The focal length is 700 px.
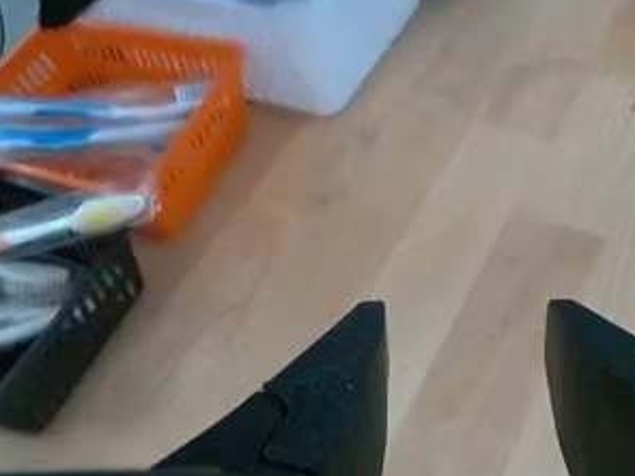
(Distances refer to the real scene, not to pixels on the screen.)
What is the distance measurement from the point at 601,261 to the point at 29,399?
265mm

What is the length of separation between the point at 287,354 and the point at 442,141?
148 mm

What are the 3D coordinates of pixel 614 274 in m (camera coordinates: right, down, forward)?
(0.139, 0.017, 0.314)

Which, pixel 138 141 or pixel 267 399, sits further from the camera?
pixel 138 141

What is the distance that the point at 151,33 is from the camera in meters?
0.41

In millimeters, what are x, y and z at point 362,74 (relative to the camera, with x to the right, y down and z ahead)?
(28, -100, 420)

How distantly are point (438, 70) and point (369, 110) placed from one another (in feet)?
0.17

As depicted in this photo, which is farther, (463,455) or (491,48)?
(491,48)

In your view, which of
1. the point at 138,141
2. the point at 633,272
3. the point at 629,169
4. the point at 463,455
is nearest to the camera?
the point at 463,455

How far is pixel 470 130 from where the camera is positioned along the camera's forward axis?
1.269 feet

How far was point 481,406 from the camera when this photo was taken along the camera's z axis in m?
0.29

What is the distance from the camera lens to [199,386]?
1.102 feet

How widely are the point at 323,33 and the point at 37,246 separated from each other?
0.570ft

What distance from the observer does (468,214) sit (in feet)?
1.16

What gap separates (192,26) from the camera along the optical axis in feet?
1.30

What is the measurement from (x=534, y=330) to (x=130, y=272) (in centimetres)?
19.6

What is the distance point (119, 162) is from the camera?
15.47 inches

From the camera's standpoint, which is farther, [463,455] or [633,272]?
[633,272]

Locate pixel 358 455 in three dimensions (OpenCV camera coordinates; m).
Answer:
(0.005, 0.024, 0.078)

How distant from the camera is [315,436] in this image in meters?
0.07

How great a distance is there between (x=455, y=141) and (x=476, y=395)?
150 millimetres

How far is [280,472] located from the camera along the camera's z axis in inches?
2.34

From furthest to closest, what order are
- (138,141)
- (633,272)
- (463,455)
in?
1. (138,141)
2. (633,272)
3. (463,455)
